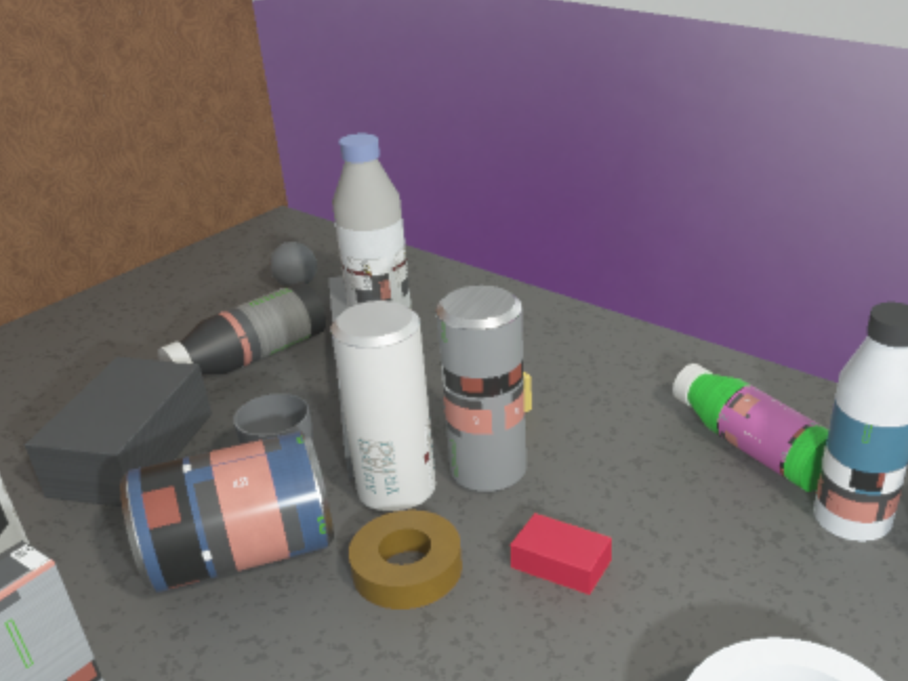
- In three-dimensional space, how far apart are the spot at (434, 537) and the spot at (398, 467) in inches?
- 2 inches
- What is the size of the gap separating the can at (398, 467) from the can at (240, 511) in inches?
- 1 inch
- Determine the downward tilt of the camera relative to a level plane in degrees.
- 30°
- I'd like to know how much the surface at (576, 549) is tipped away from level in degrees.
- 0°
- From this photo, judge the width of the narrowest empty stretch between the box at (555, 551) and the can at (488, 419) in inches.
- 2 inches
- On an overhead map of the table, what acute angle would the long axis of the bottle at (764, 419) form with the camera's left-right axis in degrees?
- 57°
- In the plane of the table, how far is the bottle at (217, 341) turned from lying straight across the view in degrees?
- 41°
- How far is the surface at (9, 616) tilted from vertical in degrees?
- 0°
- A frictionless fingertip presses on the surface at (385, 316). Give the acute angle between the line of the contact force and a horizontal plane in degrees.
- 90°
